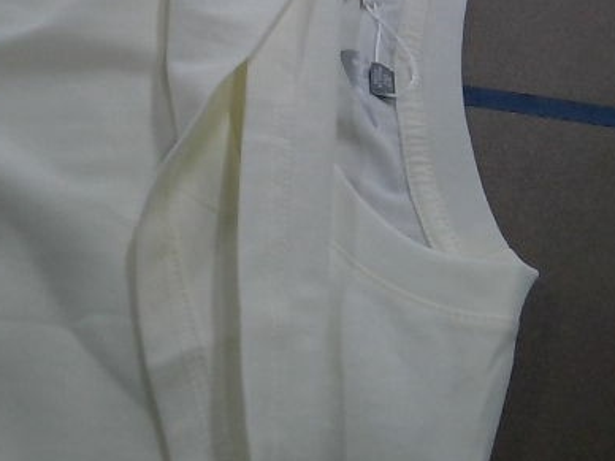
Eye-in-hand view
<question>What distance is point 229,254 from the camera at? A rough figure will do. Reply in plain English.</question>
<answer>I'd estimate 0.26 m.</answer>
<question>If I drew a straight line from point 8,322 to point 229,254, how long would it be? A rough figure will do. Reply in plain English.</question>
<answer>About 0.08 m, straight-line.</answer>
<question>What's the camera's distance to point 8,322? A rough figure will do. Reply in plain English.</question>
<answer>Approximately 0.24 m.</answer>
